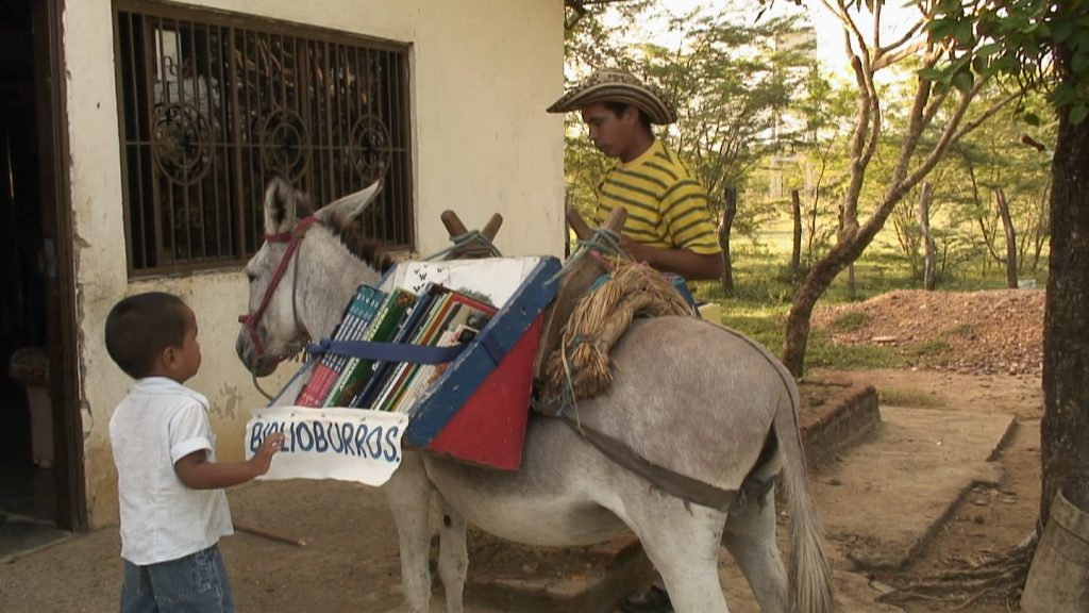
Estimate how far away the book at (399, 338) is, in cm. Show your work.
Edges: (440, 288), (367, 408)
True size ≈ 39.7 cm
Apparent size = √((440 − 367)² + (408 − 288)²) = 140 px
Focal length ≈ 970 px
Distance from the camera = focal length × true size ÷ apparent size = 970 × 39.7 ÷ 140 = 275.1 cm
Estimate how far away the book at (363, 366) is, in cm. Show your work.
Edges: (394, 289), (334, 407)
True size ≈ 37.8 cm
Apparent size = √((394 − 334)² + (407 − 289)²) = 132 px
Distance from the camera = focal length × true size ÷ apparent size = 970 × 37.8 ÷ 132 = 277.8 cm
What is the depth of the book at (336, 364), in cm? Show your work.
Edges: (371, 286), (300, 406)
True size ≈ 41.2 cm
Apparent size = √((371 − 300)² + (406 − 286)²) = 139 px
Distance from the camera = focal length × true size ÷ apparent size = 970 × 41.2 ÷ 139 = 287.5 cm
